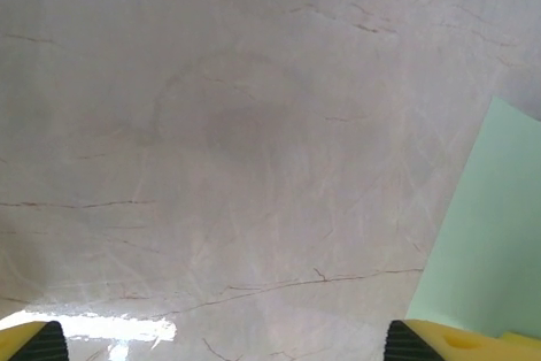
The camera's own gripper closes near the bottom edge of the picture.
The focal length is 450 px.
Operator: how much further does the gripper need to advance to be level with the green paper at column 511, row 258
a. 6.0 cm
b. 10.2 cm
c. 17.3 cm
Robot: b. 10.2 cm
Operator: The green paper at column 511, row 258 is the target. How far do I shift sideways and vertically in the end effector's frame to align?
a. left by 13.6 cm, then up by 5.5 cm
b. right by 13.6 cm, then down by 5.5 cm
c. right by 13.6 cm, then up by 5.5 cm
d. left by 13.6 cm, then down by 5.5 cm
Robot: b. right by 13.6 cm, then down by 5.5 cm
